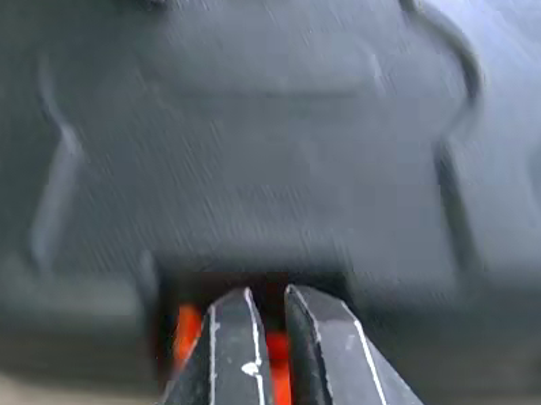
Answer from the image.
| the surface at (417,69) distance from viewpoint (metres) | 0.133 |
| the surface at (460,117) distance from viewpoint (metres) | 0.123 |
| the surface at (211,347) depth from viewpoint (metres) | 0.070 |
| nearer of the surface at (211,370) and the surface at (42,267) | surface at (211,370) |
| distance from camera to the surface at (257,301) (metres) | 0.103 |
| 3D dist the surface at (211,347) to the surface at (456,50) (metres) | 0.101 |
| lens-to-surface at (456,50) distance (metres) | 0.137 |
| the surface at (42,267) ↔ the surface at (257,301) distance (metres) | 0.041 |
